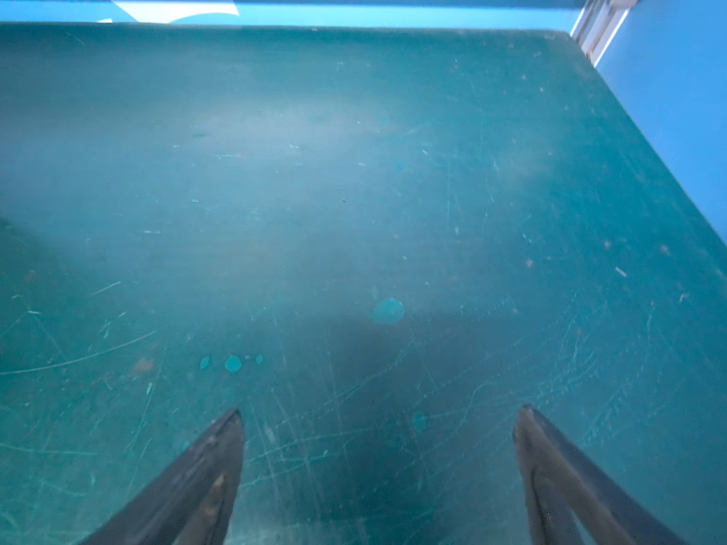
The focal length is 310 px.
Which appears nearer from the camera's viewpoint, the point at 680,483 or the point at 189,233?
the point at 680,483

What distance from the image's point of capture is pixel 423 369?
0.167 meters

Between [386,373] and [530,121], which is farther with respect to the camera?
[530,121]

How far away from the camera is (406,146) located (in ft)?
0.815

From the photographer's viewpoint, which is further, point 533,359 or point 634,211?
point 634,211

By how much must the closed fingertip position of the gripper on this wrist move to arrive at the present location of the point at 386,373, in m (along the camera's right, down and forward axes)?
(0.009, 0.004, 0.068)

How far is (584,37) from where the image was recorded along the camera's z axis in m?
0.332

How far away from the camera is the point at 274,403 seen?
158mm

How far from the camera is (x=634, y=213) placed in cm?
22.3

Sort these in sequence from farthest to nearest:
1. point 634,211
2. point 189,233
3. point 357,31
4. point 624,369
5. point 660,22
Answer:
point 357,31 → point 660,22 → point 634,211 → point 189,233 → point 624,369

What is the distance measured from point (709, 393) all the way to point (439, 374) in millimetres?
149

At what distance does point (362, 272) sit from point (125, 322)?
136 millimetres

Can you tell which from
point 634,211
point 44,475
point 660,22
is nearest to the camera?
point 44,475

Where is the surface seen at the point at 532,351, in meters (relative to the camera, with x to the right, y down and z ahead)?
(0.096, 0.041, 0.173)

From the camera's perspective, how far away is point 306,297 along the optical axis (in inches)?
7.24

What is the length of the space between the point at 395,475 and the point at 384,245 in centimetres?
11.9

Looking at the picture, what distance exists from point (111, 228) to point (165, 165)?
0.058 m

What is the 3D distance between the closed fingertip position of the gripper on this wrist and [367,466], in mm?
62

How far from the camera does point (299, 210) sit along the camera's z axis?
0.214 meters

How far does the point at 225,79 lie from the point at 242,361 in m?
0.257

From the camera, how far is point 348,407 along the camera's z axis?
0.157m

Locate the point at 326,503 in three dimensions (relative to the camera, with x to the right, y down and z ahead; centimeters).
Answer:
(-1.6, 9.4, 14.0)

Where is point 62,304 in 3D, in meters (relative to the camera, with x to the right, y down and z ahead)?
(-0.171, 0.017, 0.178)

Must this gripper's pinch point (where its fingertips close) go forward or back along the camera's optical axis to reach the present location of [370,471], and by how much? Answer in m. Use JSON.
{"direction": "forward", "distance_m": 0.048}

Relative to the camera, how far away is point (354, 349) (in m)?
0.171

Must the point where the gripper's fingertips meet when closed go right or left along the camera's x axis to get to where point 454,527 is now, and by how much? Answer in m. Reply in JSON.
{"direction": "right", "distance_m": 0.036}

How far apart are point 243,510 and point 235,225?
0.485 feet
